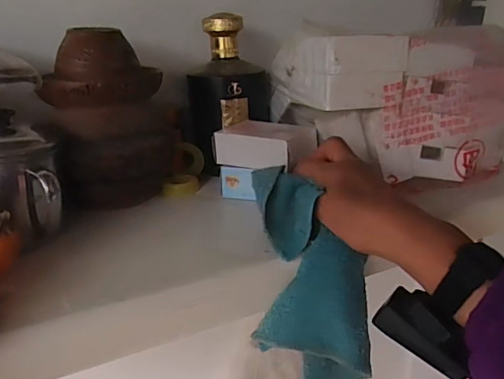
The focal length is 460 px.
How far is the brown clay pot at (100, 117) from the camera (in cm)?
47.8
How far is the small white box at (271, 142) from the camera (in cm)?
49.2
